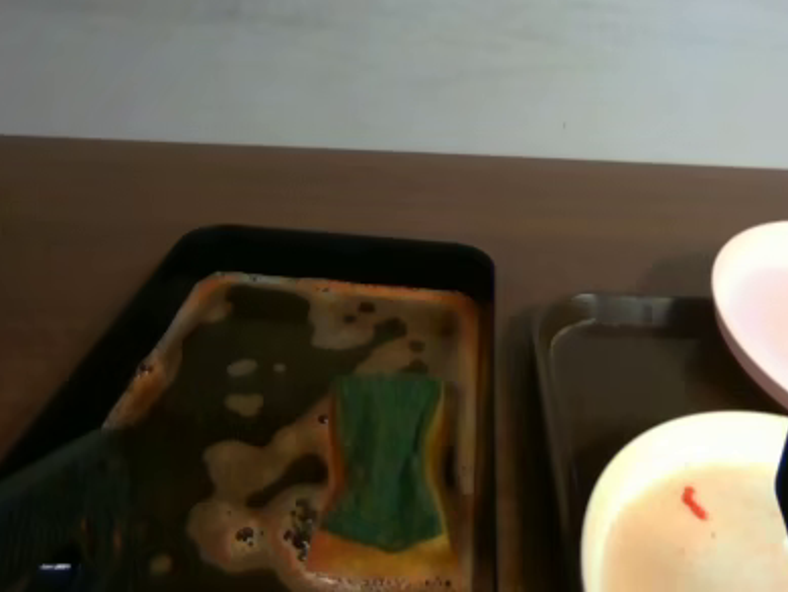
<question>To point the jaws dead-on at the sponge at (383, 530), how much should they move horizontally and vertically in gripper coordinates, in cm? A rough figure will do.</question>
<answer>The gripper should go 3 cm left and 15 cm down.</answer>
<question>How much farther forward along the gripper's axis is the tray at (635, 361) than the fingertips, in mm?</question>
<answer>Approx. 237 mm.</answer>
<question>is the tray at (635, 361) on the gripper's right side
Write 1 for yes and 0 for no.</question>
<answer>1</answer>
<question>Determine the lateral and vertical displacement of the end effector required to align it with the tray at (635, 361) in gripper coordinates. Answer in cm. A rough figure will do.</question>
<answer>The sideways and vertical offset from the gripper's axis to the tray at (635, 361) is 10 cm right and 16 cm down.</answer>
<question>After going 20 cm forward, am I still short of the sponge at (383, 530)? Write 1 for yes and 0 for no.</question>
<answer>0</answer>
